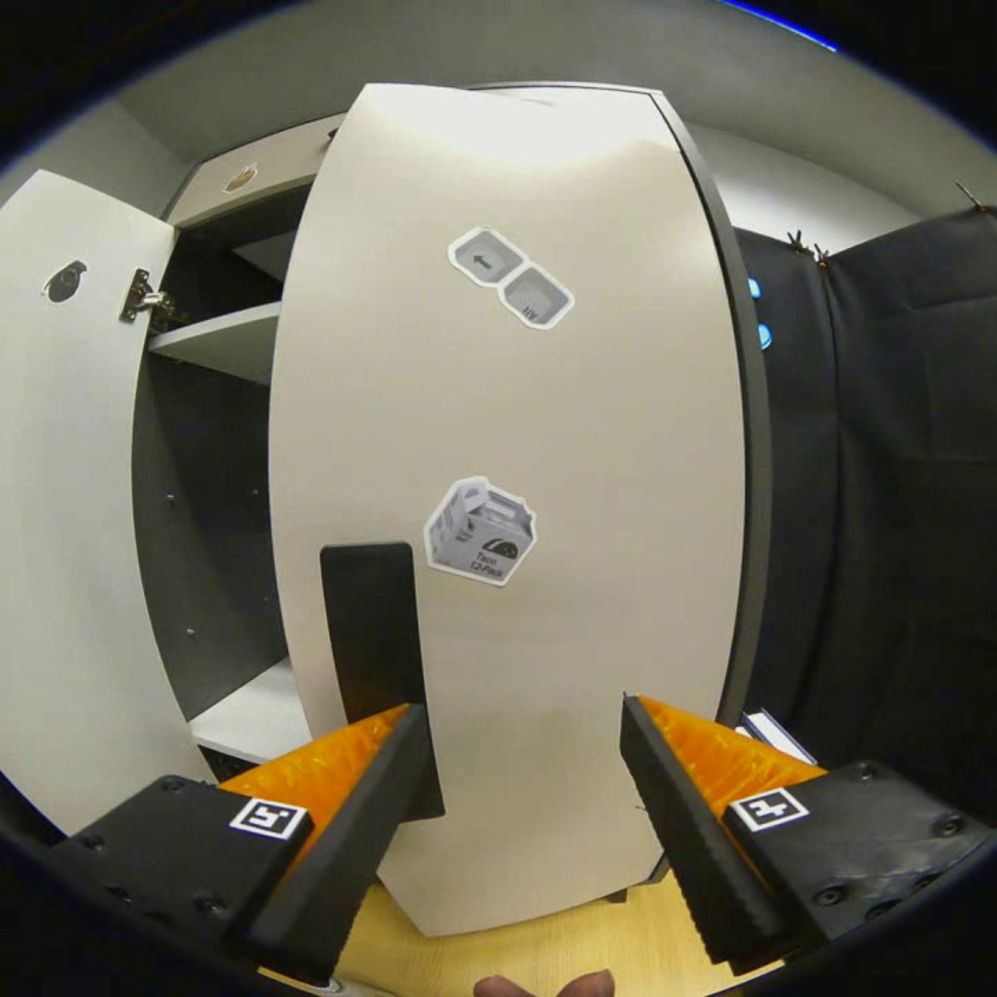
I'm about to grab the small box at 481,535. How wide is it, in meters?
Probably around 0.058 meters.
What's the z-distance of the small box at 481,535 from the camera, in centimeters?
Approximately 24.9 centimeters.
